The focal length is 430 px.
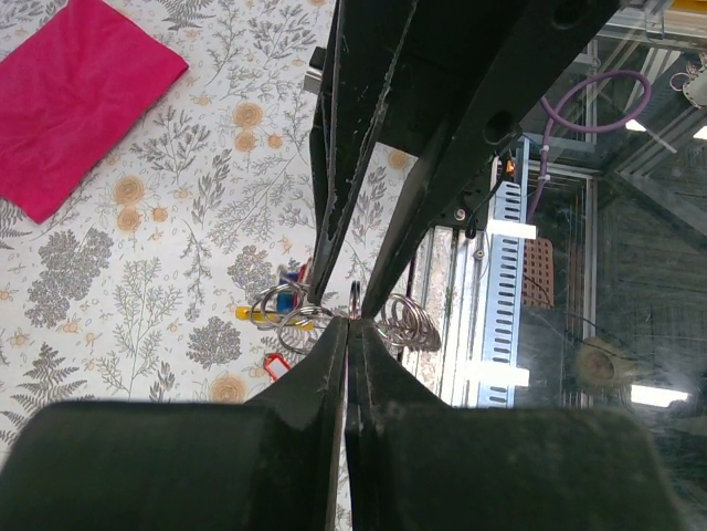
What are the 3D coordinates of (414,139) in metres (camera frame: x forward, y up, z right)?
(0.147, 0.045, 0.020)

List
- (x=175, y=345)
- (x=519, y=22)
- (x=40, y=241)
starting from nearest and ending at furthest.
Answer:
(x=519, y=22), (x=175, y=345), (x=40, y=241)

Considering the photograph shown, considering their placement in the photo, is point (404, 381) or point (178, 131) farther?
point (178, 131)

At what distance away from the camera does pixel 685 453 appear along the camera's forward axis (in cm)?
46.5

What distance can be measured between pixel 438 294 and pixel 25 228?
515 millimetres

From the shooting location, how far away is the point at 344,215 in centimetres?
14.4

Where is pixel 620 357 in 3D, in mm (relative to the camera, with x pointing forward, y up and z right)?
(493, -100, 306)

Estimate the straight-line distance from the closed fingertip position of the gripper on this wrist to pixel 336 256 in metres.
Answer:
0.024

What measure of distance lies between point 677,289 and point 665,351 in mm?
81

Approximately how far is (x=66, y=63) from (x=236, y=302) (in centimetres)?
41.4

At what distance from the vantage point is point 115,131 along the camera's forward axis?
55.3 cm

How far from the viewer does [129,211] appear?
1.759ft

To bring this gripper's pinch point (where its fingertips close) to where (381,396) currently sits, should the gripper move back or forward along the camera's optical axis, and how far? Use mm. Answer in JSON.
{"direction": "back", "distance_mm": 71}

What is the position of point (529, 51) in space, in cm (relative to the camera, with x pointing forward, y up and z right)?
(10.8, 5.6, 4.4)

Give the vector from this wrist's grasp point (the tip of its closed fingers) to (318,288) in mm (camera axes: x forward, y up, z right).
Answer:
(7, 12, -10)

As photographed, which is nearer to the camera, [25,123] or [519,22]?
[519,22]

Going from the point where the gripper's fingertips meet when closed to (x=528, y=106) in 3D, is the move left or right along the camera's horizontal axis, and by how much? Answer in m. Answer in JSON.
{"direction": "right", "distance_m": 0.052}

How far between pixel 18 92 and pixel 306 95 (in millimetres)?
377

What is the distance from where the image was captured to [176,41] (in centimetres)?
61.0

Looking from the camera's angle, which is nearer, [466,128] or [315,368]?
[315,368]

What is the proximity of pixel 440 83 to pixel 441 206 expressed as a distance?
1.46 inches

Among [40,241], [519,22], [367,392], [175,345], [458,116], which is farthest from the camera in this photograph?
[40,241]

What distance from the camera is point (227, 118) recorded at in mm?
575

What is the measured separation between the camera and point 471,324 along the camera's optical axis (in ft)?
1.643

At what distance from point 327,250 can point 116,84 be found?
57.5 cm

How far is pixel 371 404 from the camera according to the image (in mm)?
74

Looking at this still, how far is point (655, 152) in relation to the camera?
1.874ft
